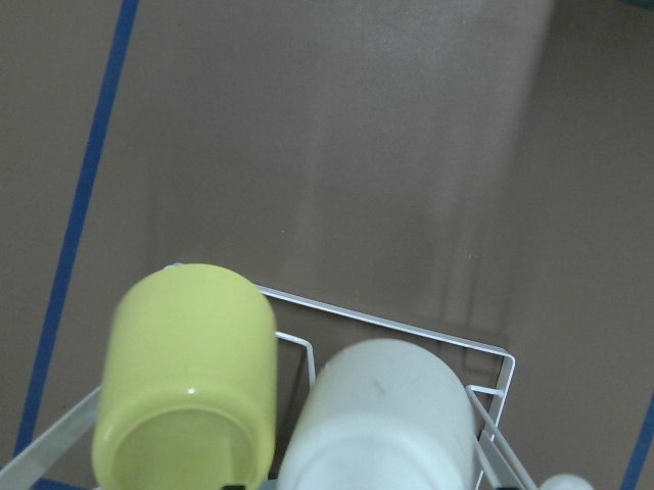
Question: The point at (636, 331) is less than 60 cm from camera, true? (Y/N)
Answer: Y

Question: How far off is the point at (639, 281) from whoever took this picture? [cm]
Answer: 30.7 cm

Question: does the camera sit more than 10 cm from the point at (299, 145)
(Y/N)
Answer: Y

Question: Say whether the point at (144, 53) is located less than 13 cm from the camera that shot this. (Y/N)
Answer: N

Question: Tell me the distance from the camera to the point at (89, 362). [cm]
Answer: 30.9 cm

